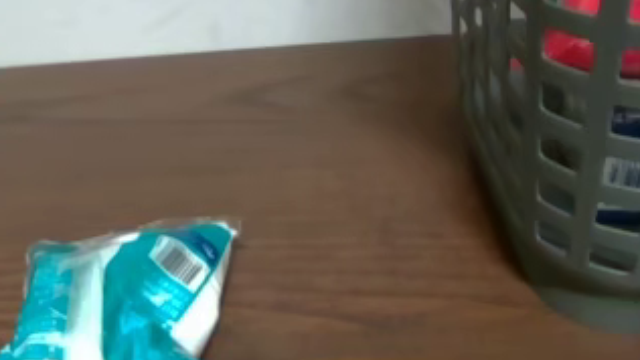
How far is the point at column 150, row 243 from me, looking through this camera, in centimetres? 31.9
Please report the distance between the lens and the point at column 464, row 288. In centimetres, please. 34.6
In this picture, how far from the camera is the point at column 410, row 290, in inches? 13.6
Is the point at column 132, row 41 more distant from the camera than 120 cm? Nope
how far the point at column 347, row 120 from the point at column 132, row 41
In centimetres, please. 24.2
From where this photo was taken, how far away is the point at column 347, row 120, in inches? 19.5
